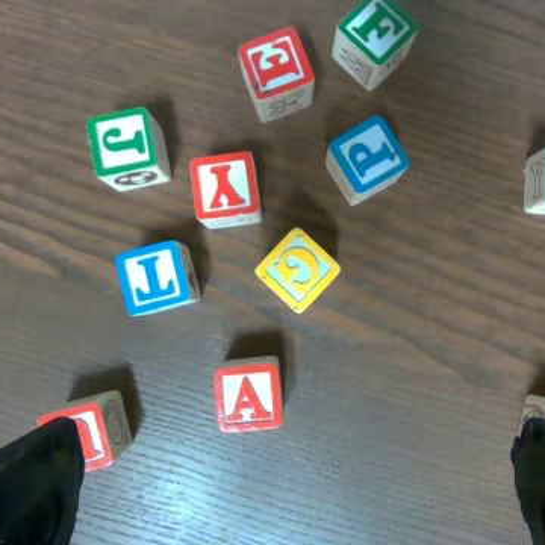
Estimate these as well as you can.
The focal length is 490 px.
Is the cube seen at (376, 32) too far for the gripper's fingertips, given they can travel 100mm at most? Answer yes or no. Yes
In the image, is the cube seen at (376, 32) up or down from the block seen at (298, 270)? up
